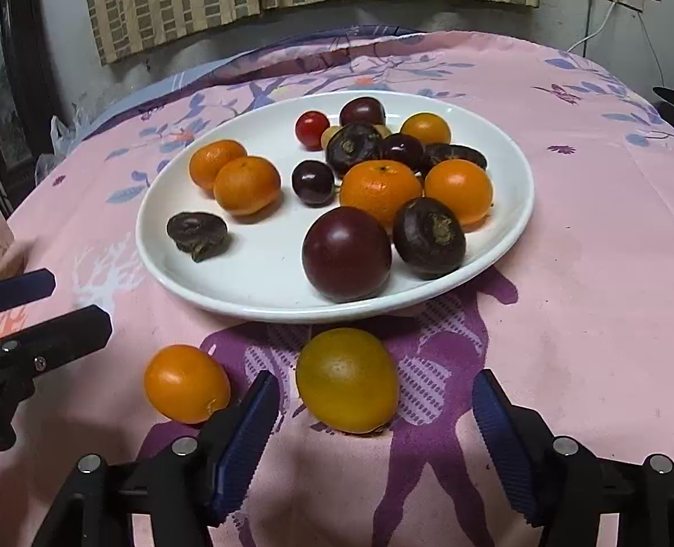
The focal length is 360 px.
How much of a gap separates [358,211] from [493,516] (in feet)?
0.446

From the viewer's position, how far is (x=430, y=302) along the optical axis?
166mm

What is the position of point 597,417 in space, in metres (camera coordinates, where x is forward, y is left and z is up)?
(0.110, -0.107, -0.061)

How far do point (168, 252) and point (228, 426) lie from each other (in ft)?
0.459

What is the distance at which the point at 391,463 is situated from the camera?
4.71 inches

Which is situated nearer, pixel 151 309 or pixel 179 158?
pixel 151 309

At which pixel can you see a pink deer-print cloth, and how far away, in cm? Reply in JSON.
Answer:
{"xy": [633, 296], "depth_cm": 14.3}

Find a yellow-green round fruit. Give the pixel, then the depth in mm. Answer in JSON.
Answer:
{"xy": [346, 380], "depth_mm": 116}

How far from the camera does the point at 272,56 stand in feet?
1.523

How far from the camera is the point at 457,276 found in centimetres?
13.3

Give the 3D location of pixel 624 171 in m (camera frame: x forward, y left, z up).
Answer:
(0.216, -0.237, 0.090)

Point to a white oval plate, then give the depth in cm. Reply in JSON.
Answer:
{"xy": [190, 272], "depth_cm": 19.0}

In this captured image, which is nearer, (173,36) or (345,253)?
(345,253)

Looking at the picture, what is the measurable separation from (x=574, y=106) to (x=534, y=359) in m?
0.363

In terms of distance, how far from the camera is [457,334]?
0.499 feet

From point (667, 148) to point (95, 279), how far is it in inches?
21.32

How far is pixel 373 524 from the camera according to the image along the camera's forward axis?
10.4 cm

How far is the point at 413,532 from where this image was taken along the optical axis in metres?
0.100

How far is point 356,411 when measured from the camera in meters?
0.115

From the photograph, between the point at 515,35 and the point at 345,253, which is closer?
the point at 345,253

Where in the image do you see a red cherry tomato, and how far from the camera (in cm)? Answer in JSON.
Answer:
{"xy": [312, 127], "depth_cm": 26.4}

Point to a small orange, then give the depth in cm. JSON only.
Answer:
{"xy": [186, 383], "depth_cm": 12.6}
